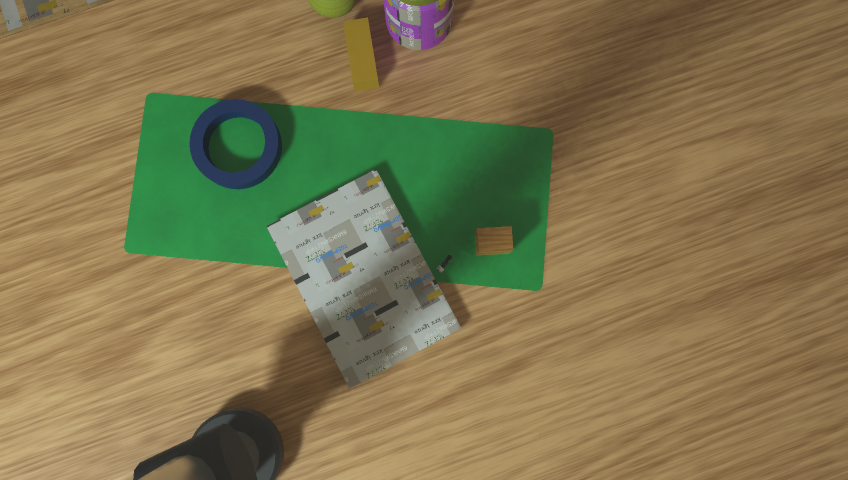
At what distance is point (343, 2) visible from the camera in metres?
0.868

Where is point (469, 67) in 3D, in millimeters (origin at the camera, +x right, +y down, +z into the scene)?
(58, -220, 906)

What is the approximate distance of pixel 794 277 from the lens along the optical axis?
2.867 feet

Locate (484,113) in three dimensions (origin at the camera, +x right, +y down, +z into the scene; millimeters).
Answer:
(76, -160, 899)

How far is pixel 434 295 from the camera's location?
2.801ft

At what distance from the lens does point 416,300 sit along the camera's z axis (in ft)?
2.799

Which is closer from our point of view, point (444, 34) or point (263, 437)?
point (263, 437)

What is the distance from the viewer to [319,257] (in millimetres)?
859

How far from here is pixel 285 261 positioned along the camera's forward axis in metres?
0.859

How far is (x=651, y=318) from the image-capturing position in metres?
0.868

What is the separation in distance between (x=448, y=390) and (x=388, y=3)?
459 mm

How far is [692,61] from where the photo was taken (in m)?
0.907

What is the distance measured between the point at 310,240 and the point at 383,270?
9.6 centimetres

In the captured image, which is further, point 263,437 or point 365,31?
point 365,31

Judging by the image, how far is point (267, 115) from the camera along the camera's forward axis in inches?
34.34

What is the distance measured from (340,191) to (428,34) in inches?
8.56

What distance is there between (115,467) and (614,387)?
0.604 m

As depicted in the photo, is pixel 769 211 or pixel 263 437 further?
pixel 769 211

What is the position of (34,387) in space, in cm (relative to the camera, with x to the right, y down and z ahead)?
(-46.9, 17.8, 85.7)

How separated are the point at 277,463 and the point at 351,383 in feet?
0.400

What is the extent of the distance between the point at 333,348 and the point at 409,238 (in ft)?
0.524
